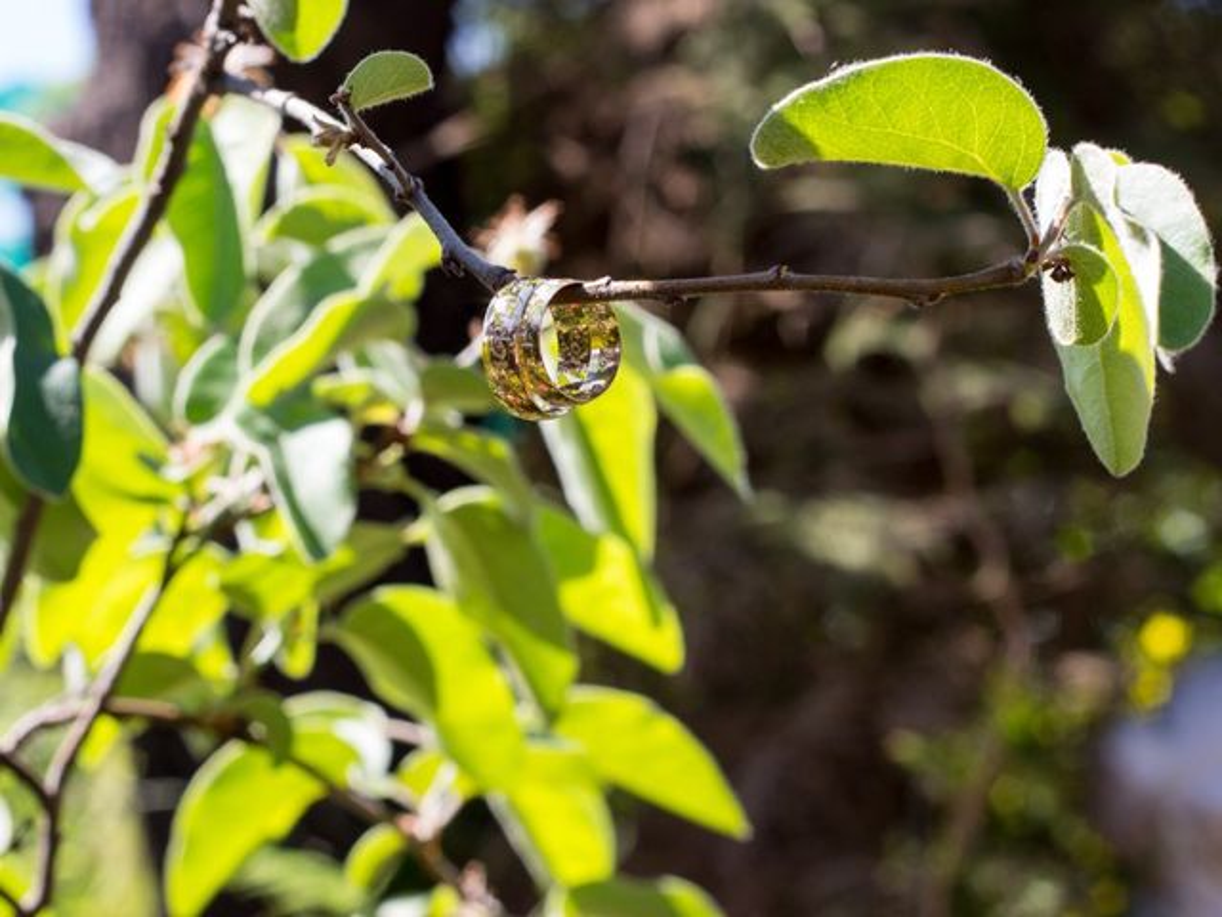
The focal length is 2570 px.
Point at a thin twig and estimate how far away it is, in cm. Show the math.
Location: (382, 170)
Edges: (230, 75), (508, 281)
Apparent size = √((508 − 230)² + (281 − 75)²) = 346 px
Physical size ≈ 5.4 cm
Distance = focal length × physical size / apparent size = 2570 × 5.4 / 346 = 40.1 cm
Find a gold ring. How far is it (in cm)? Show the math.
Location: (547, 348)
Edges: (485, 316), (610, 384)
Apparent size = √((610 − 485)² + (384 − 316)²) = 142 px
Physical size ≈ 2.1 cm
Distance = focal length × physical size / apparent size = 2570 × 2.1 / 142 = 38.0 cm
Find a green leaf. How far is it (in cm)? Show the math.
Location: (911, 119)
Edges: (766, 119), (1045, 127)
Apparent size = √((1045 − 766)² + (127 − 119)²) = 279 px
Physical size ≈ 4.3 cm
Distance = focal length × physical size / apparent size = 2570 × 4.3 / 279 = 39.6 cm
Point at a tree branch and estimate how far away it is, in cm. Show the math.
Location: (619, 287)
Edges: (230, 86), (1026, 281)
Apparent size = √((1026 − 230)² + (281 − 86)²) = 820 px
Physical size ≈ 12.2 cm
Distance = focal length × physical size / apparent size = 2570 × 12.2 / 820 = 38.2 cm
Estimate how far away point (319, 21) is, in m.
0.464
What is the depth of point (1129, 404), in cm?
39.0
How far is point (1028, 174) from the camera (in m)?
0.404
